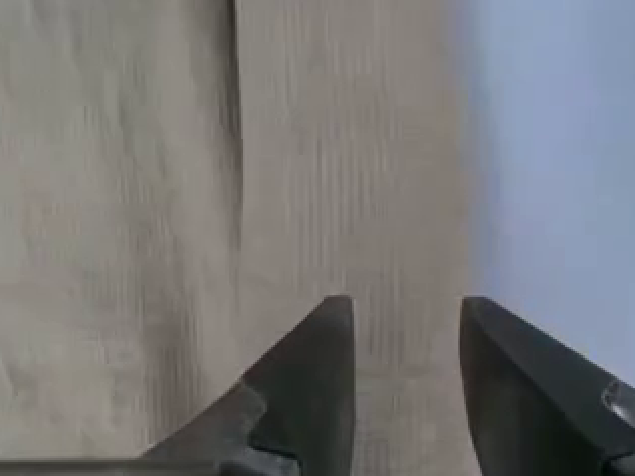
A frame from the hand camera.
Question: Guess how far the spot at x=547, y=205 is from the lens. Round it.
Answer: About 18 cm from the camera.

Question: Guess how far the spot at x=254, y=398 is from the lens. Round it.
Answer: About 7 cm from the camera.

Question: Guess how far the spot at x=59, y=155 is from the lens. Round it.
Answer: About 19 cm from the camera.

Question: Guess how far the spot at x=207, y=338 is from the lens. Round it.
Answer: About 19 cm from the camera.

